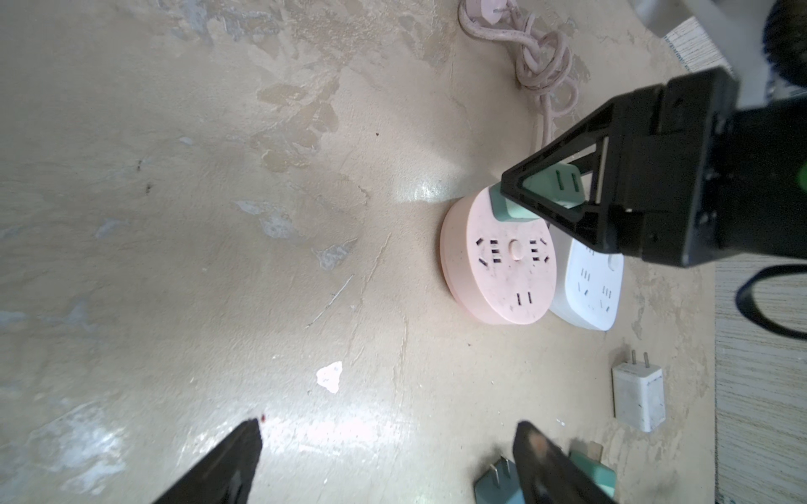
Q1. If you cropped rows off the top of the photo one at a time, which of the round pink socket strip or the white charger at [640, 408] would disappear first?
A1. the round pink socket strip

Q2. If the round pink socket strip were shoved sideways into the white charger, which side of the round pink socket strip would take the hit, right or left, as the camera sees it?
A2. right

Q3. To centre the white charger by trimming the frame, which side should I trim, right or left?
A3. left

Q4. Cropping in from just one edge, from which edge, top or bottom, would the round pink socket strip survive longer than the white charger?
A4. bottom

